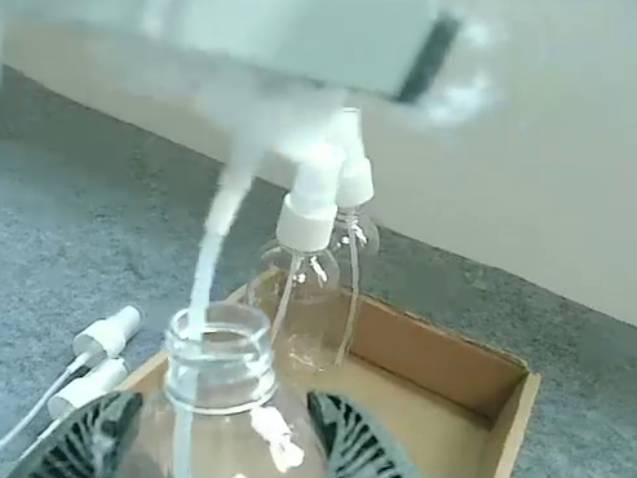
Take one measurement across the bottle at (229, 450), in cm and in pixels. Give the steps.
Actual size ≈ 3.6 cm
Endpoints: (124, 450), (322, 450)
Size in pixels = 322 - 124 = 198 px
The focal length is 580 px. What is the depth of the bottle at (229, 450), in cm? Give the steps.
Distance = focal length * actual size / size in pixels = 580 * 3.6 / 198 = 10.5 cm
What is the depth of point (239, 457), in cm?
10.2
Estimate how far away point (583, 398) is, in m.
0.339
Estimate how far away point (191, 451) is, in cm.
10.2
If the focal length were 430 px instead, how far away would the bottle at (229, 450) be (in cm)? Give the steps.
Distance = focal length * actual size / size in pixels = 430 * 3.6 / 198 = 7.8 cm
